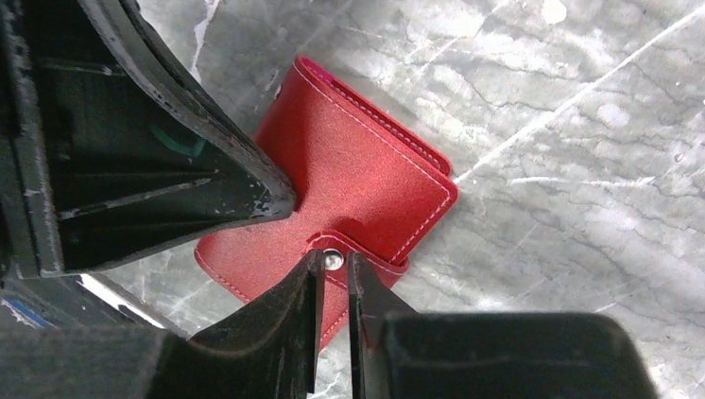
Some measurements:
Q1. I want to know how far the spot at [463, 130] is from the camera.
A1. 6.0 in.

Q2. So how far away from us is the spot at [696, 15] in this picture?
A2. 4.8 in, roughly.

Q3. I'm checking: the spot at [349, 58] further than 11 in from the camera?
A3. No.

